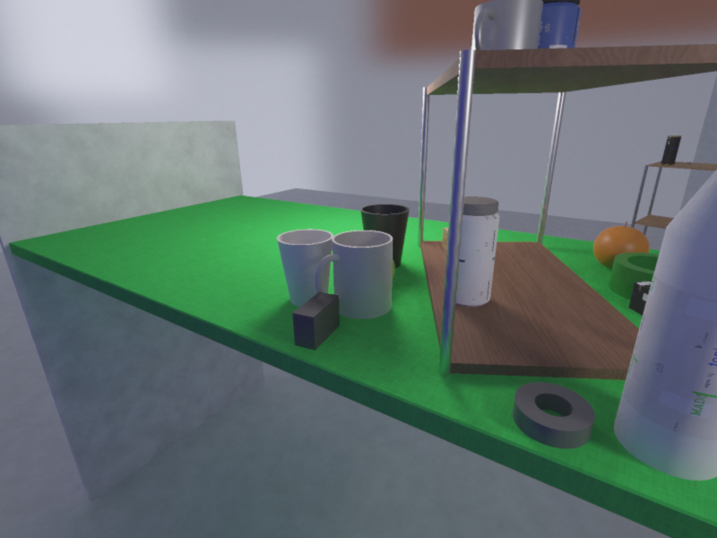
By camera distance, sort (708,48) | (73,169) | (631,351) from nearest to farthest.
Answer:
(708,48)
(631,351)
(73,169)

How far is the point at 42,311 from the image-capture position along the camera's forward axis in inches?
40.63

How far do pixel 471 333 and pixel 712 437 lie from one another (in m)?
0.241

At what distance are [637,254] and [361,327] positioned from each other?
48.5 cm

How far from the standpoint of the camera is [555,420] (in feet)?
1.144

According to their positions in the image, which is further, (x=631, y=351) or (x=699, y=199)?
(x=631, y=351)

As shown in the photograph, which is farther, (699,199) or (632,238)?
(632,238)

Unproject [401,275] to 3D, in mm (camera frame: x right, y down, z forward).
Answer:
(76, 12, 720)

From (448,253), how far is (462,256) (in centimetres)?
15.7

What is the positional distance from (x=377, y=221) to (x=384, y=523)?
0.931 metres

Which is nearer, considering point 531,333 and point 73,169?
point 531,333

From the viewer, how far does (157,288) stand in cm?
68.1

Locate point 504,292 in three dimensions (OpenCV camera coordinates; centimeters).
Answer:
(22.2, 3.6, 61.3)

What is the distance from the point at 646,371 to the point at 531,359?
13.6 centimetres

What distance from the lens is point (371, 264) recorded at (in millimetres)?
541

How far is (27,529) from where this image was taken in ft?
3.785

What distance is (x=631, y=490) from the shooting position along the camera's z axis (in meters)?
0.305

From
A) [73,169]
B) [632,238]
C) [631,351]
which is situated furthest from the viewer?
[73,169]

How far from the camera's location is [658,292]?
302 mm

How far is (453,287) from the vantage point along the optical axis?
0.403 m

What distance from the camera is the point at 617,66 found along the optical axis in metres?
0.341

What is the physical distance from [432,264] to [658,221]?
1.924m

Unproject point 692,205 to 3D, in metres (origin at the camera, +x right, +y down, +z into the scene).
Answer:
(0.234, -0.044, 0.281)
